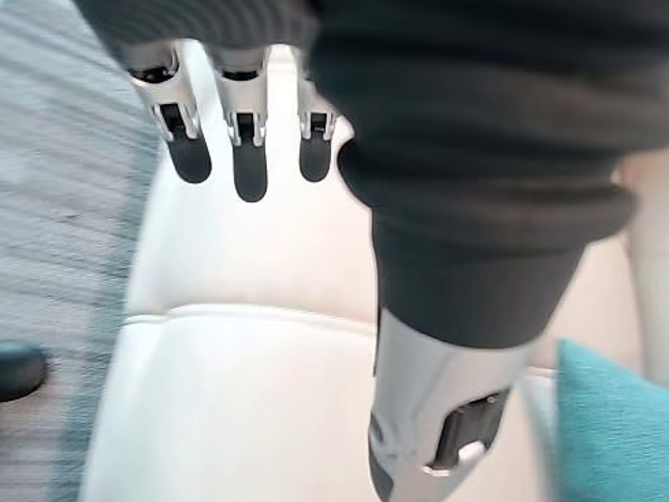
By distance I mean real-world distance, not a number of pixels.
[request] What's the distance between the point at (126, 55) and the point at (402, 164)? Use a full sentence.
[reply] The Euclidean distance from the point at (126, 55) to the point at (402, 164) measures 0.084 metres.
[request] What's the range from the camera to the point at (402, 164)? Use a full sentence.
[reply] The distance from the camera to the point at (402, 164) comes out to 0.058 metres.
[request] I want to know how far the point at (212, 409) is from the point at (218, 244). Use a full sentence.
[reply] The Euclidean distance from the point at (212, 409) to the point at (218, 244) measures 0.111 metres.
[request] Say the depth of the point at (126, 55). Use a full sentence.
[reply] From the lens, the point at (126, 55) is about 0.103 metres away.
